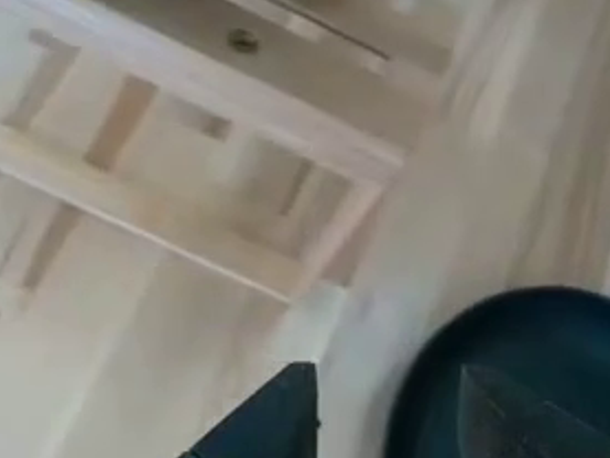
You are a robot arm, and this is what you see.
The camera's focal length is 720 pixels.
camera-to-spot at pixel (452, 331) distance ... 13.4 inches
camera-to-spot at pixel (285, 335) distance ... 13.7 inches
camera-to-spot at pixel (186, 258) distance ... 13.9 inches
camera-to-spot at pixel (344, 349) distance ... 13.9 inches
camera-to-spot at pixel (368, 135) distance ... 7.9 inches
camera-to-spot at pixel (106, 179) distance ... 14.0 inches
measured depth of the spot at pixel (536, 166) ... 16.4 inches
